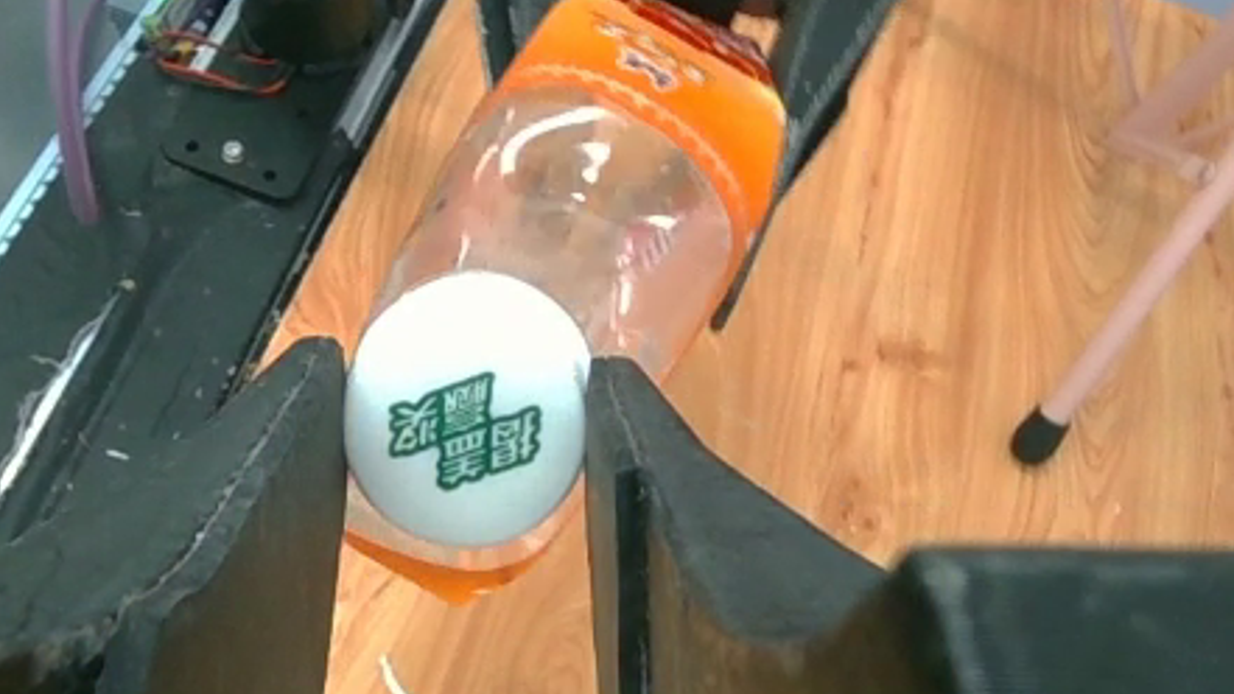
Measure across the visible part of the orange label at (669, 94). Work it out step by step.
Actual size ≈ 4.5 cm
Opposite edges: (550, 12), (776, 168)
Size in the image = √((776 − 550)² + (168 − 12)²) = 275 px
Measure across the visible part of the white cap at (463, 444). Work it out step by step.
Actual size ≈ 3.3 cm
Opposite edges: (457, 547), (474, 273)
Size in the image = √((474 − 457)² + (547 − 273)²) = 275 px
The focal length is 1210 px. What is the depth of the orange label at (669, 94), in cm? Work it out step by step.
Distance = focal length × actual size / size in the image = 1210 × 4.5 / 275 = 19.8 cm
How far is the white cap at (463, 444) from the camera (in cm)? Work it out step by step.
Distance = focal length × actual size / size in the image = 1210 × 3.3 / 275 = 14.5 cm
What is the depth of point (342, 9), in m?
0.566
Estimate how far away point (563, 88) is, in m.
0.185
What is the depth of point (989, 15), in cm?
71.8
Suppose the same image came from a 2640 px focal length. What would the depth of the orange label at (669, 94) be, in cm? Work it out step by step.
Distance = focal length × actual size / size in the image = 2640 × 4.5 / 275 = 43.2 cm
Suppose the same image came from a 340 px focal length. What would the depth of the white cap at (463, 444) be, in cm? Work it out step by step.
Distance = focal length × actual size / size in the image = 340 × 3.3 / 275 = 4.1 cm
